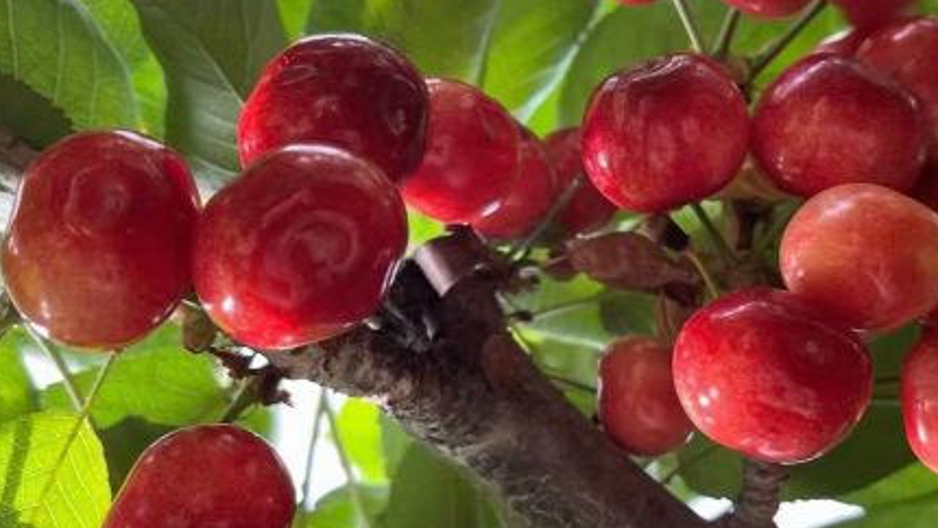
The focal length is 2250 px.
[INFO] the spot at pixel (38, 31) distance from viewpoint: 28.0 cm
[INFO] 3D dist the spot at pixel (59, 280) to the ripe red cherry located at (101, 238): 0.6 cm
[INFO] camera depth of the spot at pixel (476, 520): 33.0 cm
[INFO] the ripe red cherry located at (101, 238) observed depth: 23.3 cm
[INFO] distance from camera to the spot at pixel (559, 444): 27.1 cm
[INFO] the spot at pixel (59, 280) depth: 23.5 cm
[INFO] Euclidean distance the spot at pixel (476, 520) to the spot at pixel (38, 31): 9.8 cm
